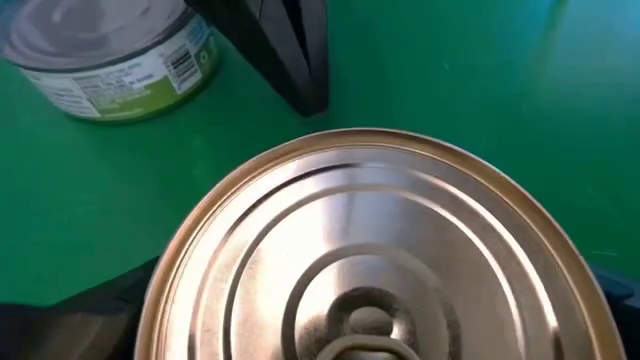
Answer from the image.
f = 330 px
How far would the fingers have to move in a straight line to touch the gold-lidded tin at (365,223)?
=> That's about 1.3 inches.
